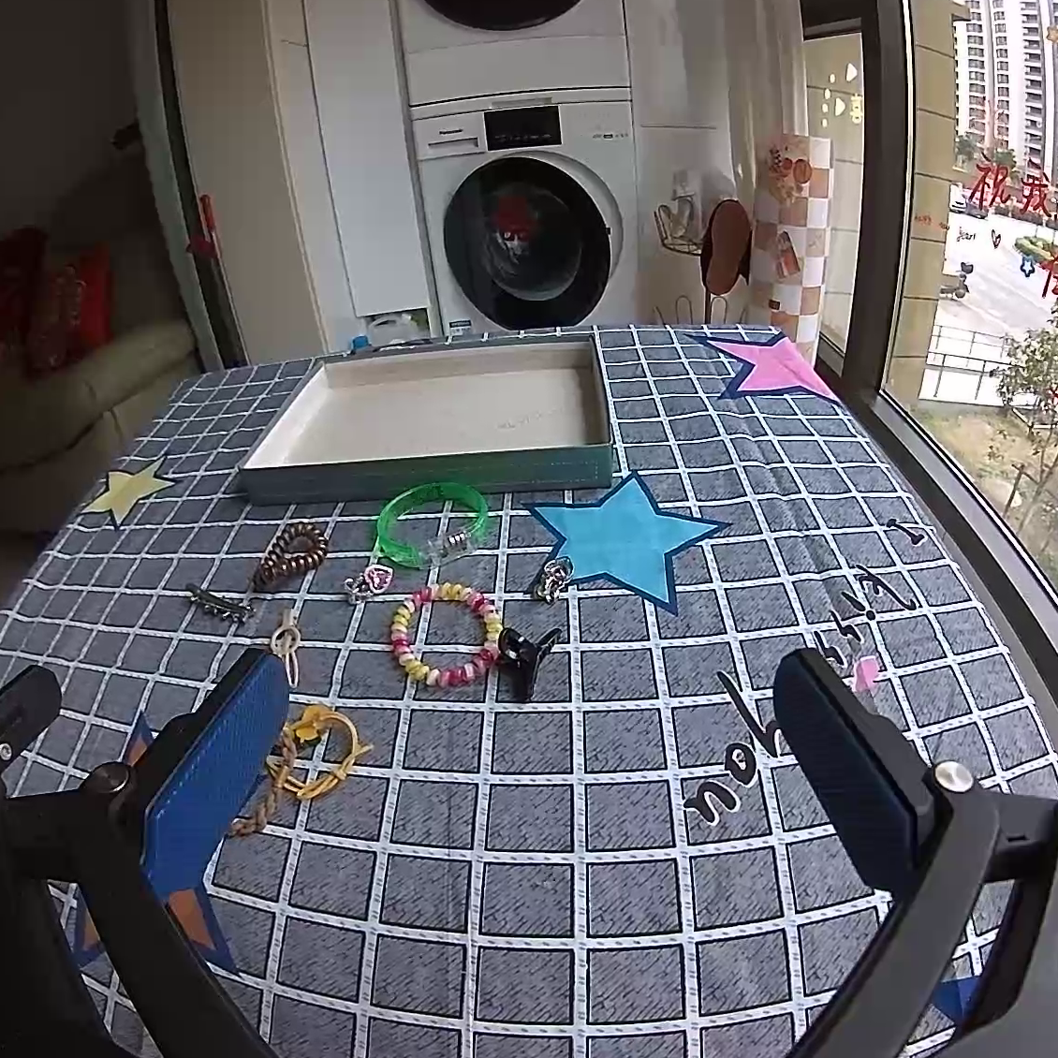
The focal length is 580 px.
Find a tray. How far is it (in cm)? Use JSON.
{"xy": [499, 415], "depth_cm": 50.2}
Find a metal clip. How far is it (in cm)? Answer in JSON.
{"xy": [556, 571], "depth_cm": 34.4}
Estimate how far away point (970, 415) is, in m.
1.107
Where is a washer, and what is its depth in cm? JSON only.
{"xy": [531, 191], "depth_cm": 129.9}
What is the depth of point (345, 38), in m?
1.142
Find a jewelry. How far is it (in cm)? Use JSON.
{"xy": [448, 593], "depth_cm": 33.3}
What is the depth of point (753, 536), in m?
0.354
